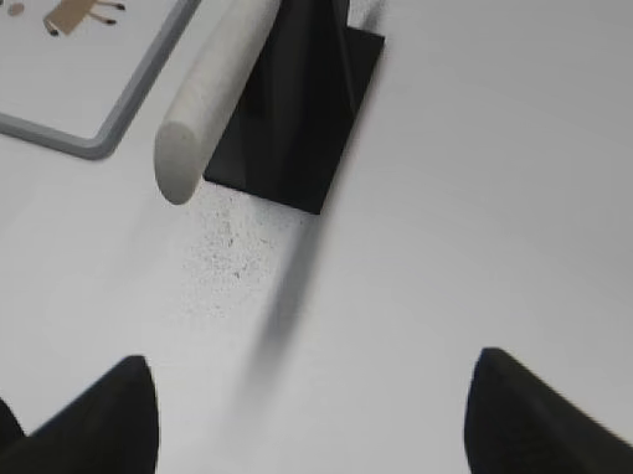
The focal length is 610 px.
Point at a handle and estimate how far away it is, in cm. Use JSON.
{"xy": [209, 96], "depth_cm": 22.6}
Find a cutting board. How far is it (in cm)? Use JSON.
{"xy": [51, 73], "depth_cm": 40.7}
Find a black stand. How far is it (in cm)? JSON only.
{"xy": [279, 149], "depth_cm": 35.0}
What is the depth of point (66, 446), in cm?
8.5
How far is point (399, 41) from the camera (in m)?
0.44
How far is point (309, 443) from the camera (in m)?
0.32
